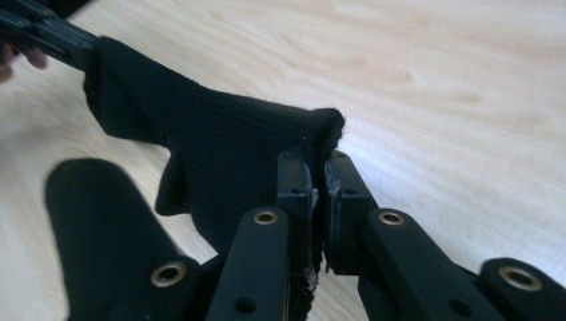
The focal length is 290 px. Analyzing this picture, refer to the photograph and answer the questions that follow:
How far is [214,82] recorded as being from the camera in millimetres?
285

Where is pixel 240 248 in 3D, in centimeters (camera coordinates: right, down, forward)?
(-0.9, 1.8, 5.9)

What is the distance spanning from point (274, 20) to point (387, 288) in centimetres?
31.1

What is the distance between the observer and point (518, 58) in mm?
210

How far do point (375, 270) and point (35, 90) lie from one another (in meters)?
0.473

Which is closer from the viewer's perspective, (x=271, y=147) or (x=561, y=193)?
(x=271, y=147)

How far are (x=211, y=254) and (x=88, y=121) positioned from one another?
0.223 metres

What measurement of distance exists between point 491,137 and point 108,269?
0.889 ft

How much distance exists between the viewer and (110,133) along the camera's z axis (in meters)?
0.263

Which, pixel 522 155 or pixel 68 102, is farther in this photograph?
pixel 68 102

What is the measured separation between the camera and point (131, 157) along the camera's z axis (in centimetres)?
26.1

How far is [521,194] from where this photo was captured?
16.3 centimetres

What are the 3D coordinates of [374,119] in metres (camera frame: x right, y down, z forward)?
(0.068, -0.030, 0.214)

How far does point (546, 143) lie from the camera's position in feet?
0.569

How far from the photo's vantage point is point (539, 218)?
0.155m

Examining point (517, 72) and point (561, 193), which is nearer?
point (561, 193)

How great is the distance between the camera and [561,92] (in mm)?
188
